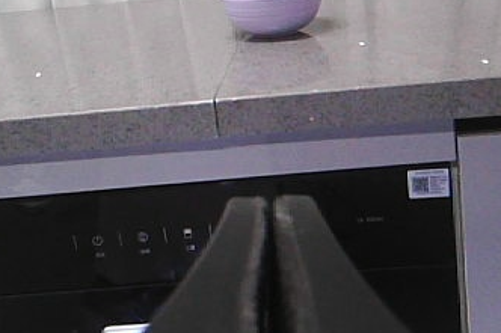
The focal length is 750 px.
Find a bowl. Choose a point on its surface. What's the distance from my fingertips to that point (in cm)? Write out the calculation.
Where the fingertips would meet: at (270, 251), depth ≈ 12.0 cm
Bowl: at (264, 9), depth ≈ 91.8 cm
Forward = object depth − fingertip depth = 91.8 − 12.0 = 79.8 cm
Right of the fingertips ≈ -0.6 cm
Down from the fingertips ≈ -9.8 cm
Distance = √(forward² + right² + down²) = √(79.8² + (-0.6)² + (-9.8)²) = 80.4 cm
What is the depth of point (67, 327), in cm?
81.9
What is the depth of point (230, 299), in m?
0.082
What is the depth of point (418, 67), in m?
0.761
